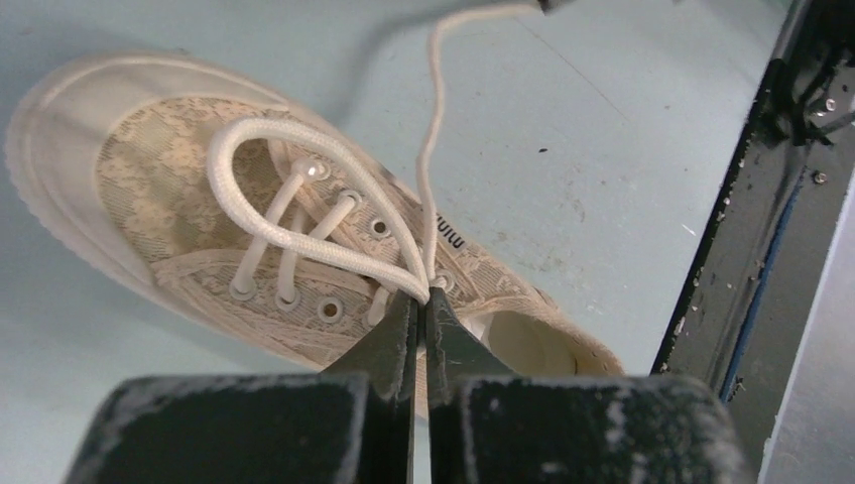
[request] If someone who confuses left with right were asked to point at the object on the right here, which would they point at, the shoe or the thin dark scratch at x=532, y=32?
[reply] the shoe
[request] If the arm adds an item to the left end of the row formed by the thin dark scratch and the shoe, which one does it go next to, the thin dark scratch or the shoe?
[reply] the shoe
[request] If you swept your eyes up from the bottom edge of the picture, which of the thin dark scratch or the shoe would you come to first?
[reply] the shoe
